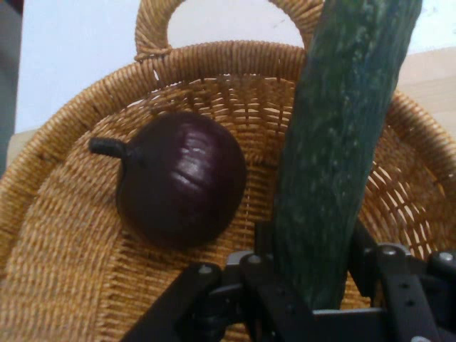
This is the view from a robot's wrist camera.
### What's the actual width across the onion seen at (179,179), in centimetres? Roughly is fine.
roughly 7 cm

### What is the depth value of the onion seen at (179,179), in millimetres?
I'd estimate 219 mm.

